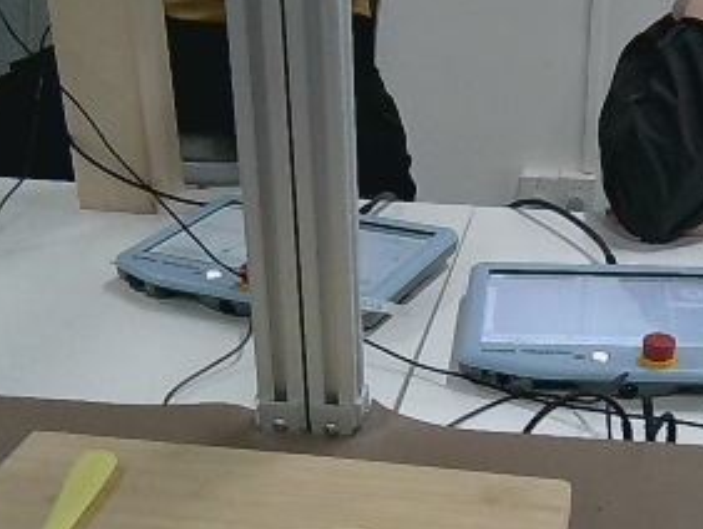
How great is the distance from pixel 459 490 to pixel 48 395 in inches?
19.36

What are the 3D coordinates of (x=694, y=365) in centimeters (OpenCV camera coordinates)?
(29.0, 8.4, 94.9)

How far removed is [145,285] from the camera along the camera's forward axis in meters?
1.19

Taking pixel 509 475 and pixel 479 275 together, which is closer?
pixel 509 475

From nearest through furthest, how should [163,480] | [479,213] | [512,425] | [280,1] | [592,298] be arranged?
[280,1] < [163,480] < [512,425] < [592,298] < [479,213]

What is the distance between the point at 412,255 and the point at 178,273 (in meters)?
0.23

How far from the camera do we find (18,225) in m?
1.39

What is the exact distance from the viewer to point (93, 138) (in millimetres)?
1402

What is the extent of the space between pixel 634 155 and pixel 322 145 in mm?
704

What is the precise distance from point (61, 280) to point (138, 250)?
0.280 feet

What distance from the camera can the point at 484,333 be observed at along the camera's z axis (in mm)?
1026

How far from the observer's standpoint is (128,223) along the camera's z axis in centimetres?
138.9

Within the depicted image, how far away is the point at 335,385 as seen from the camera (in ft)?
2.34

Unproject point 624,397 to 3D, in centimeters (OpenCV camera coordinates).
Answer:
(23.1, 11.3, 95.8)

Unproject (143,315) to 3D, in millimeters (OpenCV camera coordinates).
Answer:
(-199, 51, 1160)

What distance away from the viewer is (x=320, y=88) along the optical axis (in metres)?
0.64

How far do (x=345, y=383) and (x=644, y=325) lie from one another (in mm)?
414

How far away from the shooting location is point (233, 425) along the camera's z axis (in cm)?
73.9

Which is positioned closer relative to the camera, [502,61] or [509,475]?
[509,475]

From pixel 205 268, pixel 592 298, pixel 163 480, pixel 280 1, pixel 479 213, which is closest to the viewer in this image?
pixel 280 1

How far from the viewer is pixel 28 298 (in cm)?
120.7

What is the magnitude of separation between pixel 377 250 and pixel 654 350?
0.35 metres

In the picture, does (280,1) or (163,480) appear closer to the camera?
(280,1)
